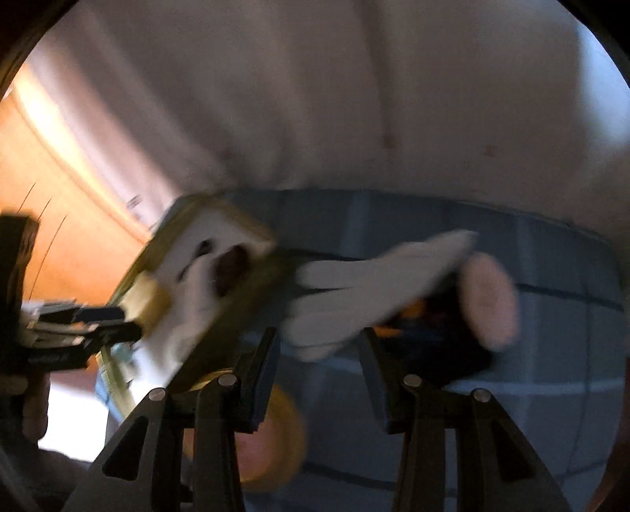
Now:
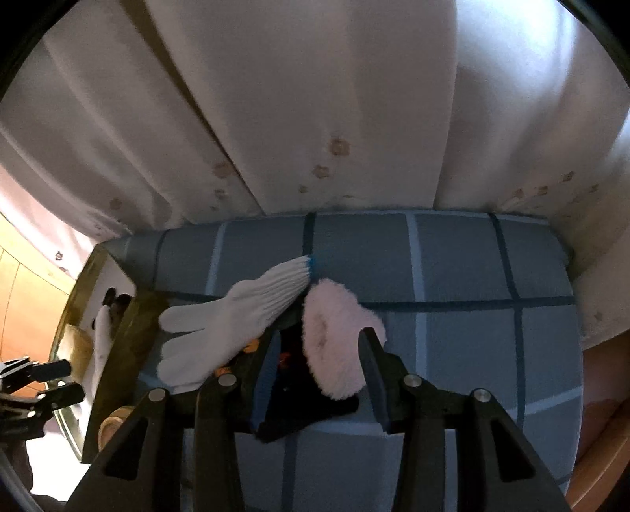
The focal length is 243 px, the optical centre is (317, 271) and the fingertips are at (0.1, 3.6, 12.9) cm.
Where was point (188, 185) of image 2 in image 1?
[339, 147]
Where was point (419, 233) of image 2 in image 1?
[530, 232]
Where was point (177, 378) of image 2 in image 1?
[315, 337]
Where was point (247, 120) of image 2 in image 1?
[431, 105]
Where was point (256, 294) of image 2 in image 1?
[427, 256]
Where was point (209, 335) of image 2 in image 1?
[364, 293]
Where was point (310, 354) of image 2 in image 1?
[475, 312]
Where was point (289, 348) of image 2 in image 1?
[445, 309]
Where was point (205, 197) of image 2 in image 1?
[352, 163]
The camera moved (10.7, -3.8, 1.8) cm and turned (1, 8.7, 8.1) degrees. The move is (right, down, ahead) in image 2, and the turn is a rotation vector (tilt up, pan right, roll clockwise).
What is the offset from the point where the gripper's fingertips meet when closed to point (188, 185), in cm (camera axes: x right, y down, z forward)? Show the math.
Match in image 1: (339, 147)
Lens distortion: too large to triangulate
Estimated depth ≈ 22.0 cm
Right of the camera ≈ -13.8 cm
Down from the camera ≈ -9.1 cm
Offset = (right, down, depth) − fingertips = (-13.8, -9.1, 22.0) − (0.1, 3.6, 12.9) = (-13.9, -12.7, 9.1) cm
Is that point where the fingertips would close? no
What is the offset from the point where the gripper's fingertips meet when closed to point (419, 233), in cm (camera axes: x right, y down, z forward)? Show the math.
Match in image 1: (530, 232)
Lens distortion: too large to triangulate
Estimated depth ≈ 22.2 cm
Right of the camera ≈ 10.0 cm
Down from the camera ≈ -3.7 cm
Offset = (right, down, depth) − fingertips = (10.0, -3.7, 22.2) − (0.1, 3.6, 12.9) = (9.9, -7.3, 9.3) cm
Is that point where the fingertips would close? no
